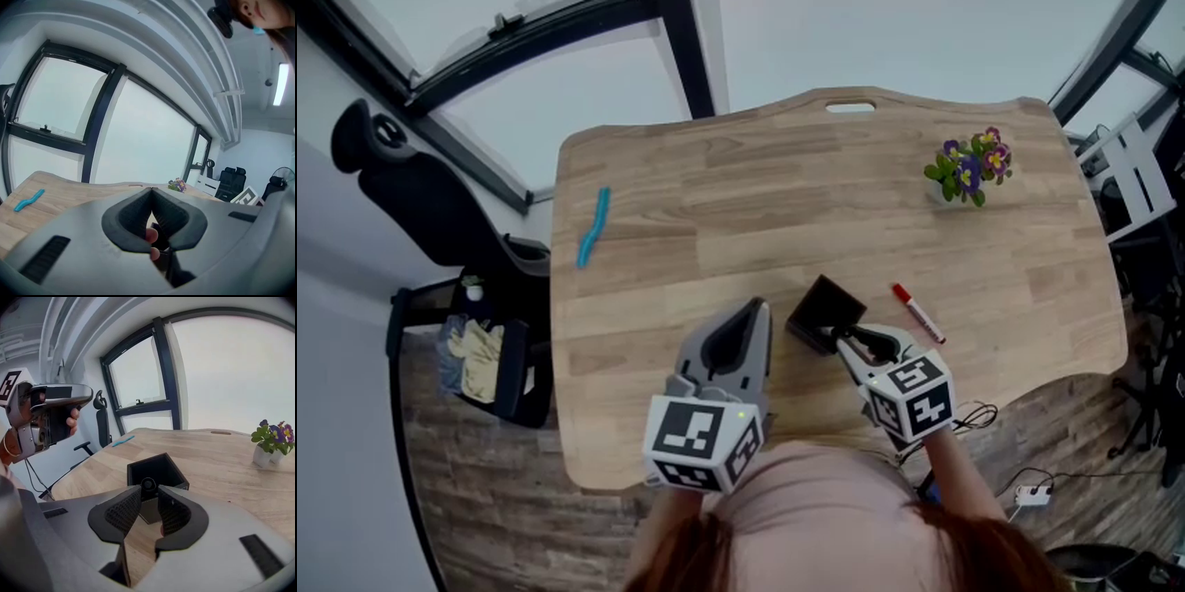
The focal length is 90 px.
Tell me how far into the scene the surface at [182, 479] sits, measured from the camera. Measure in centimeters.
The camera is 11.6 cm from the surface at [182, 479].

So how far away from us is the open holder @ [175, 475] in this picture (centimeters)?
About 13.7 cm from the camera.

Please report the distance between the lens and the surface at [210, 488]. Measure in centimeters.
Looks like 18.6 cm.

Need depth of the surface at [196, 446] from the camera. Measure in centimeters.
I'd estimate 36.2 cm.

I want to know how far the surface at [105, 402] is from the camera. Measure in centimeters.
About 83.6 cm.

If I'm looking through this camera, how far away is the surface at [129, 394] (centimeters)?
About 103.9 cm.

I want to know how far the open holder @ [175, 475] is from the surface at [196, 446]. Measure in centimeters.
approx 28.9 cm

Give the depth of the surface at [74, 479] relative to the camera. Measure in centimeters.
33.4 cm, roughly.

